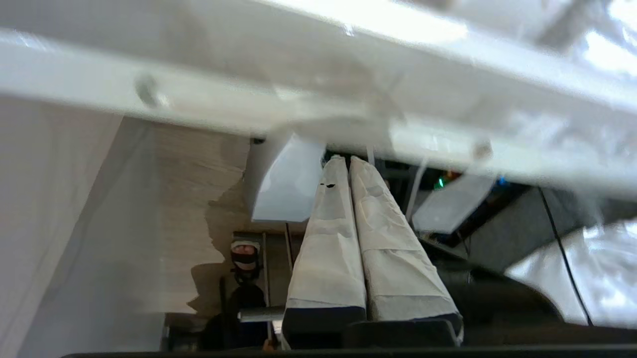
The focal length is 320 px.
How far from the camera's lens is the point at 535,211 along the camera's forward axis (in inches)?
46.29

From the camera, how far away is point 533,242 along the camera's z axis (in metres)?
1.15
